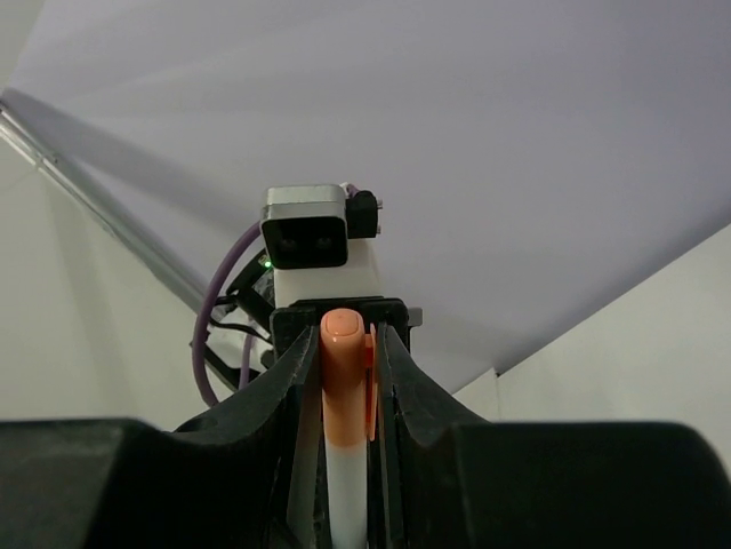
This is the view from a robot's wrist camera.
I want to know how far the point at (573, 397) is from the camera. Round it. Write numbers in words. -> twenty-one inches
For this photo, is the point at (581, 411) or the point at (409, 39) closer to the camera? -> the point at (581, 411)
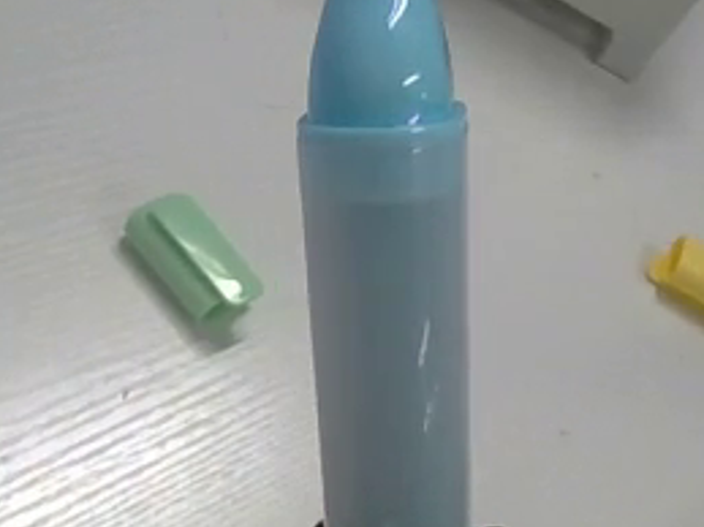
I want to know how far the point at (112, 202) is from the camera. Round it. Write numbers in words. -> thirteen inches
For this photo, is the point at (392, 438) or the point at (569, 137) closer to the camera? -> the point at (392, 438)
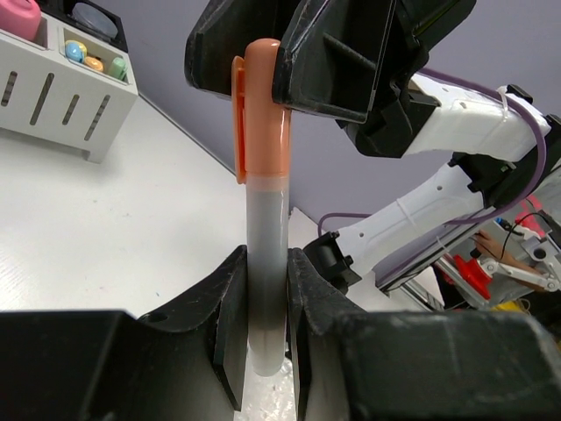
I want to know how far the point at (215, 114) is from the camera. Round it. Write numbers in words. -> thirty inches
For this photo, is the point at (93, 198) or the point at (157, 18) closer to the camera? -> the point at (93, 198)
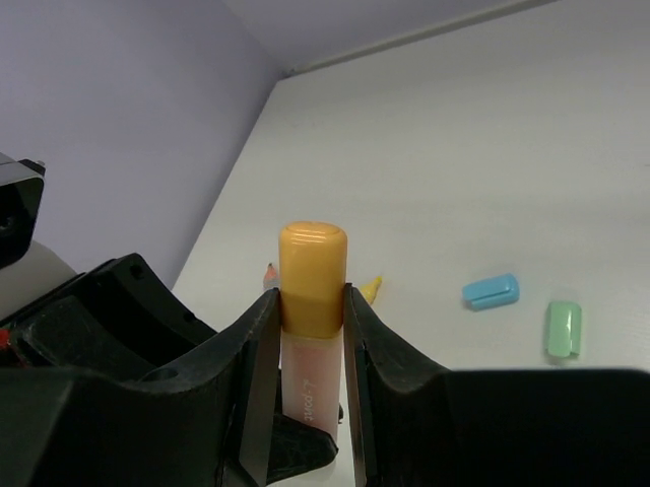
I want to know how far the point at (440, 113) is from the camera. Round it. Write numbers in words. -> twenty inches
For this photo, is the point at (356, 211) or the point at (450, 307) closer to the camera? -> the point at (450, 307)
